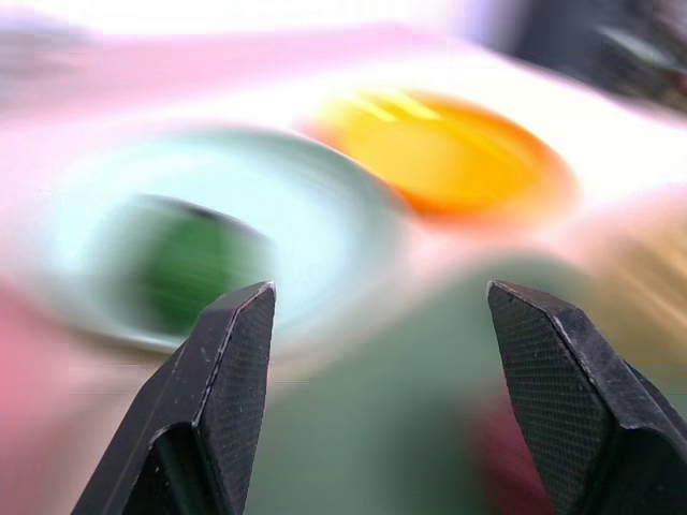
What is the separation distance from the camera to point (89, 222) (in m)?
0.23

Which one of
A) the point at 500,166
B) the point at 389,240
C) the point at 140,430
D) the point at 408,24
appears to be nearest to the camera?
the point at 140,430

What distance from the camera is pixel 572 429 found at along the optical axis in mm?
68

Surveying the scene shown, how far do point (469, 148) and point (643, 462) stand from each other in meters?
0.39

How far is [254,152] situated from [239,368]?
0.27m

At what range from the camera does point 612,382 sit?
6.5 cm

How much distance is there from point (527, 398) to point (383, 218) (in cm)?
21.3

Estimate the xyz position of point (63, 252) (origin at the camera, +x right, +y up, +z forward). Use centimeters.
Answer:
(-14.0, 0.4, 21.0)

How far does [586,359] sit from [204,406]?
6.0 centimetres

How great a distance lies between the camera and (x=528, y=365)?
84mm

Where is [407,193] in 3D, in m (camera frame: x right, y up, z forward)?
(0.047, 0.049, 0.313)

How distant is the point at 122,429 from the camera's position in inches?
2.38

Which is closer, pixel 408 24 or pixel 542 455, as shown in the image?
pixel 542 455

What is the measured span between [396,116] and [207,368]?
424mm

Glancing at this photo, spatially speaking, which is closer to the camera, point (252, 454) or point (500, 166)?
point (252, 454)

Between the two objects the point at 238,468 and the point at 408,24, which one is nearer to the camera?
the point at 238,468

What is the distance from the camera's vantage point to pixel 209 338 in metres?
0.07

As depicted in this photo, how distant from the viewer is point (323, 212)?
28.5cm

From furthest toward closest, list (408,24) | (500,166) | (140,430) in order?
(408,24), (500,166), (140,430)

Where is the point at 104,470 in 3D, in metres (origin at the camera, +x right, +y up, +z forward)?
(-0.032, -0.028, 0.056)

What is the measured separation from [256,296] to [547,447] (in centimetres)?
6.2

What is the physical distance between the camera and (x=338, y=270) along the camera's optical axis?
24.3 cm

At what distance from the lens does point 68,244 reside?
215mm
